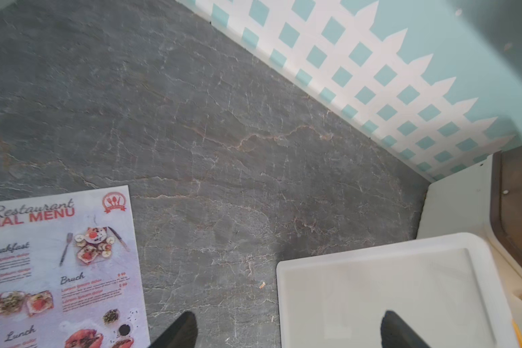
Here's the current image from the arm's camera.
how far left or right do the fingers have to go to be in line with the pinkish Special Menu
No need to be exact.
20 cm to the left
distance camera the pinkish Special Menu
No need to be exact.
About 20 cm
